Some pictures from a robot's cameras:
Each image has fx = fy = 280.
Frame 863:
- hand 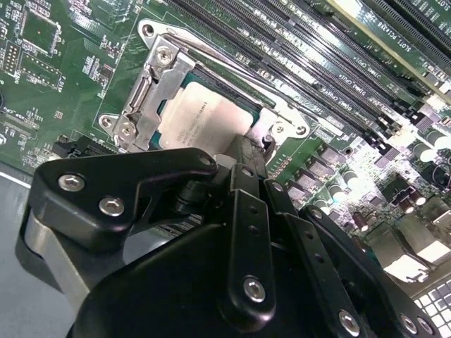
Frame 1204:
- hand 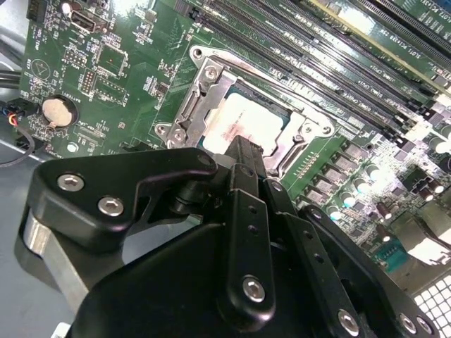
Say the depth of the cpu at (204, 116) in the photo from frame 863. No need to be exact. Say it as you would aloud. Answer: six inches
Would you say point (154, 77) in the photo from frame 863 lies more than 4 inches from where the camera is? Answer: yes
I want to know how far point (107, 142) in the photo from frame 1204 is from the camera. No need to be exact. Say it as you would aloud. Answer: eight inches
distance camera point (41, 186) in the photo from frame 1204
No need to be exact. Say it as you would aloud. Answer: three inches
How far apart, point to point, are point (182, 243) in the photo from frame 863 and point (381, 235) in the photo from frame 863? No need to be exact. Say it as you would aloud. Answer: six inches
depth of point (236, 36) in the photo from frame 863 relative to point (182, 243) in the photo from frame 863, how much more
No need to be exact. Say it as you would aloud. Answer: two inches
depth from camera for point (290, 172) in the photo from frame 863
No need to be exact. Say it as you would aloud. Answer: seven inches
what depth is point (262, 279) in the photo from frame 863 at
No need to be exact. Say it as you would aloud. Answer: three inches
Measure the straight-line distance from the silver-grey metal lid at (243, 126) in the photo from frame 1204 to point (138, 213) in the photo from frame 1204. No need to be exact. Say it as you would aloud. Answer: four inches
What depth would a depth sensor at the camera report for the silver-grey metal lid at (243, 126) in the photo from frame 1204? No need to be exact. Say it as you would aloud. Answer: seven inches
